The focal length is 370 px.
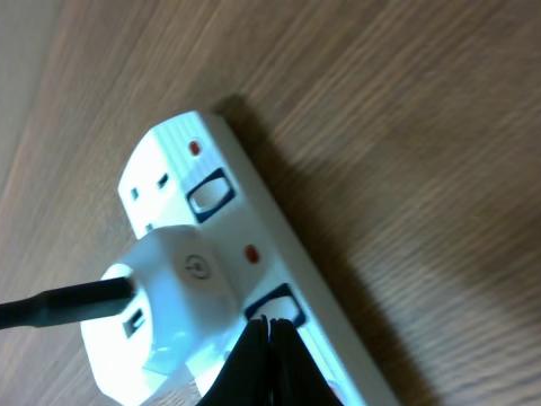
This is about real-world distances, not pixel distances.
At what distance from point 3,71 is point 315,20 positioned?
1.057ft

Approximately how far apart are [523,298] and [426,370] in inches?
1.46

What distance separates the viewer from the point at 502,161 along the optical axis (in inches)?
3.99

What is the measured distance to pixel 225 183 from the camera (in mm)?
147

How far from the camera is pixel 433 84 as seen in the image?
11.3 centimetres

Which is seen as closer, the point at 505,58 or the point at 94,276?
the point at 505,58

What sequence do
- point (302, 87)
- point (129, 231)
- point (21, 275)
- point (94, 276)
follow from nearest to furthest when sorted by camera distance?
point (302, 87) → point (129, 231) → point (94, 276) → point (21, 275)

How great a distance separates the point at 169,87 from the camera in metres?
0.203

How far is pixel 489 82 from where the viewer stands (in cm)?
10.3

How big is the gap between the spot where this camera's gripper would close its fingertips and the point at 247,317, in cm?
3.8

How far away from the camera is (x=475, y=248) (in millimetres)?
106

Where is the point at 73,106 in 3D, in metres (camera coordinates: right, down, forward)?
(-0.155, -0.076, 0.287)

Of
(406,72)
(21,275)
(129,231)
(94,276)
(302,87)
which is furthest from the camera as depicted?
(21,275)

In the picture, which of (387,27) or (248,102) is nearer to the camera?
(387,27)

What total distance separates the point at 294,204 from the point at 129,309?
72mm

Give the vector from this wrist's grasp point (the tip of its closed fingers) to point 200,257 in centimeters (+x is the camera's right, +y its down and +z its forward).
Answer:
(-2.4, -1.6, 3.0)

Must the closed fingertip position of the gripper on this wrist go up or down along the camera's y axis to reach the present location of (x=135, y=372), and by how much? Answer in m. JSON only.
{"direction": "down", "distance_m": 0.021}

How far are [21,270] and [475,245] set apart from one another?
1.366ft

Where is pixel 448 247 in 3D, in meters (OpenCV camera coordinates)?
(0.054, 0.014, 0.111)

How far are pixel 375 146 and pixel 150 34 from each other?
0.531 ft

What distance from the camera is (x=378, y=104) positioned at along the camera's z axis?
0.125 meters

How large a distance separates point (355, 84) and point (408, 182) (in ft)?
0.132

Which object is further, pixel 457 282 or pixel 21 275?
pixel 21 275

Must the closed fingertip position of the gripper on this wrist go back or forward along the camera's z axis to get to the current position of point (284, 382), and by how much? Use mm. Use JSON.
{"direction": "back", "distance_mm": 33}

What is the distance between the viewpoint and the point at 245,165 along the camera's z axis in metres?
0.156

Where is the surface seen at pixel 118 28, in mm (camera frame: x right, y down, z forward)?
(-100, -115, 240)

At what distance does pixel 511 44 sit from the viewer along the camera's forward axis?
99 mm
